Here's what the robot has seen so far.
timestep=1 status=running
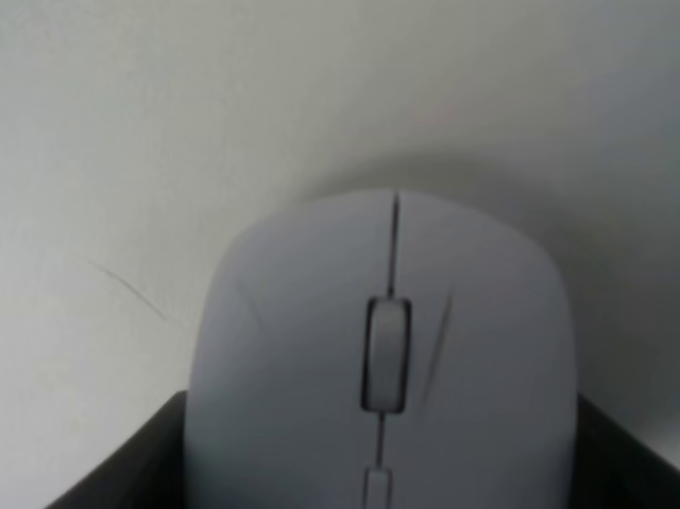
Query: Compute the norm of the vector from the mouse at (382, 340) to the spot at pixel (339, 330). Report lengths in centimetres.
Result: 0.6 cm.
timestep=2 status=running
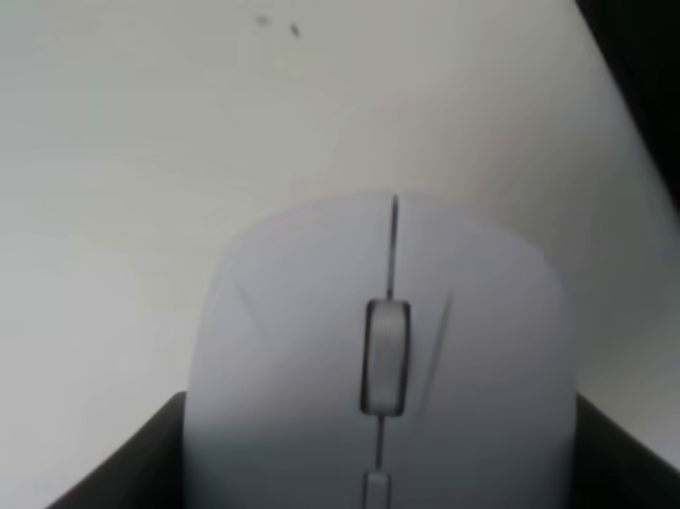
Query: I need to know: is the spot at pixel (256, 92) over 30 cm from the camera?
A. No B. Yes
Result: A
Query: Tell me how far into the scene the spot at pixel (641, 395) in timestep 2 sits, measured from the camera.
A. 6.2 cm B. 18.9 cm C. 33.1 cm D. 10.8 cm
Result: B
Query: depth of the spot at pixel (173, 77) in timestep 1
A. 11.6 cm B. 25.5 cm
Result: A
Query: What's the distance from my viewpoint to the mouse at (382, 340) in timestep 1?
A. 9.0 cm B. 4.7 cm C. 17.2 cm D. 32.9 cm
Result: A
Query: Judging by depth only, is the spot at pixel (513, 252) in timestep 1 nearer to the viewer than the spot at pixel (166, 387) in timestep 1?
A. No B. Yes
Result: B
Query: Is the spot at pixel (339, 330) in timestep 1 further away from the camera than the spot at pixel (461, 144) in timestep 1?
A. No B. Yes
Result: A
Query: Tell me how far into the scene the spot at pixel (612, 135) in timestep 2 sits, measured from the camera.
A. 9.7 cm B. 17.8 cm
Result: B
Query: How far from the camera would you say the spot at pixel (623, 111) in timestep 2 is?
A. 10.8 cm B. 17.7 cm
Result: B
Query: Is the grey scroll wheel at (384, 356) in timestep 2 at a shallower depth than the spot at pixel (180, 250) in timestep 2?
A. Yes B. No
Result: A
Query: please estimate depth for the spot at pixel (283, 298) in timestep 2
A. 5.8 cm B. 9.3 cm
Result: B
